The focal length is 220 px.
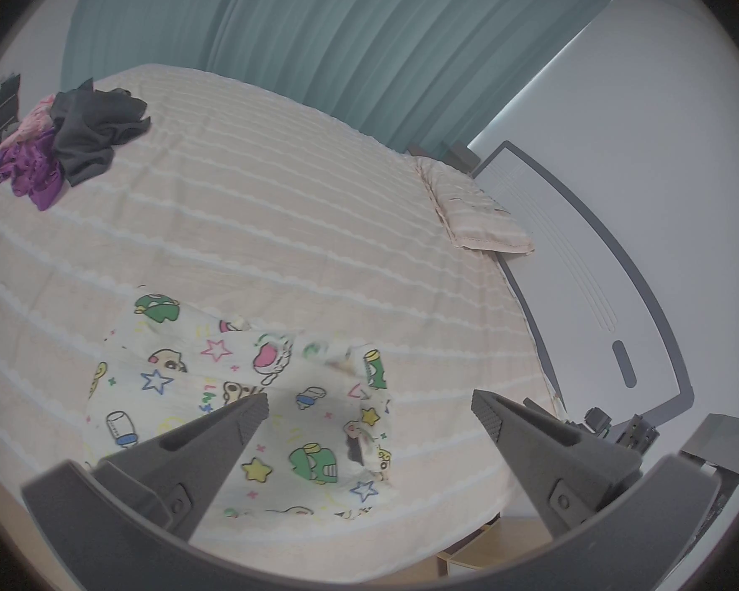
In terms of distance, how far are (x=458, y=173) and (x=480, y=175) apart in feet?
0.620

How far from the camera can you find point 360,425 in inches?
8.50

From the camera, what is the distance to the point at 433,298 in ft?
1.523

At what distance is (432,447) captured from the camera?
10.76 inches

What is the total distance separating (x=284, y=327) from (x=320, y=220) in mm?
237

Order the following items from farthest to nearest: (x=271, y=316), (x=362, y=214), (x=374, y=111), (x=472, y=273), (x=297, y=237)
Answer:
(x=374, y=111), (x=472, y=273), (x=362, y=214), (x=297, y=237), (x=271, y=316)

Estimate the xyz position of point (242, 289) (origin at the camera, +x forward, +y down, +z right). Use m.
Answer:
(0.254, -0.007, -0.163)

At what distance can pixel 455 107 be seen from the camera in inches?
42.77

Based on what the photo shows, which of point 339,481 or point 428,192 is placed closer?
point 339,481

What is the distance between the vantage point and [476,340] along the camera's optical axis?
0.472m

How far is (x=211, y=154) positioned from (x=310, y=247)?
315mm

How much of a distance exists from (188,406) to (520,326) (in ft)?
2.856

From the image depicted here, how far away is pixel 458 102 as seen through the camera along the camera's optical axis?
1056 millimetres

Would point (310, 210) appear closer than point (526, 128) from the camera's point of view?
Yes

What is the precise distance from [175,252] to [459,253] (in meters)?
0.725

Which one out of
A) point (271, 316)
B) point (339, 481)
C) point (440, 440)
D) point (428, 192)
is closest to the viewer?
point (339, 481)

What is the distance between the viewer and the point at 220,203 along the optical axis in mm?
297

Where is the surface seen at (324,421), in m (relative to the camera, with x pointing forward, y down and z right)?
(0.198, 0.128, -0.045)

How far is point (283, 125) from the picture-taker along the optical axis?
56.4 centimetres

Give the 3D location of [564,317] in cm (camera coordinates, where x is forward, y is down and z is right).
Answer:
(63.0, 8.6, 71.8)

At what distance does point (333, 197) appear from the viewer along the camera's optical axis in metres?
0.472

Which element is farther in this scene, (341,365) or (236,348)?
(341,365)

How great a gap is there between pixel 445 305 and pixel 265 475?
0.441 m
